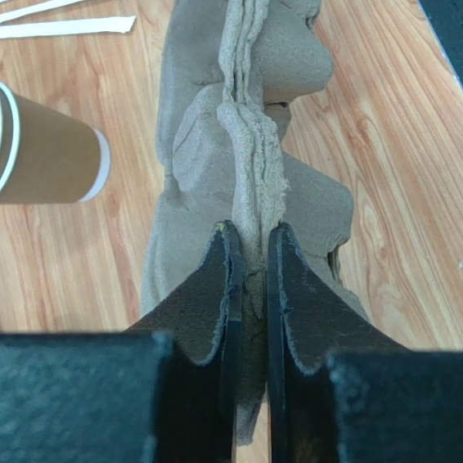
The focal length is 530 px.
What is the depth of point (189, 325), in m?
0.080
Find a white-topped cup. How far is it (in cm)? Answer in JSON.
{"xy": [12, 153], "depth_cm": 33.6}
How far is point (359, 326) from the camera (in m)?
0.080
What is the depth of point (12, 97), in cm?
34.7
